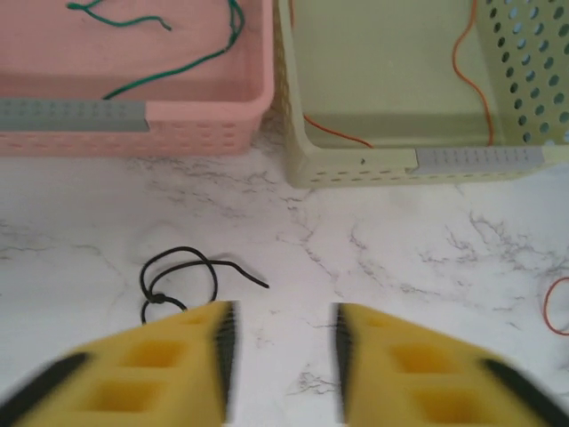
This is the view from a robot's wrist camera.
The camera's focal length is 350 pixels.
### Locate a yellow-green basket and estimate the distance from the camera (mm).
356,168, 185 mm

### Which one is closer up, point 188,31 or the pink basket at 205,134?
The pink basket at 205,134

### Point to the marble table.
382,268

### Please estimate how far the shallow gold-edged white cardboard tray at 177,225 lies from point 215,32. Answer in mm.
I don't see any shallow gold-edged white cardboard tray in this image.

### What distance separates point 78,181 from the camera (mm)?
About 239 mm

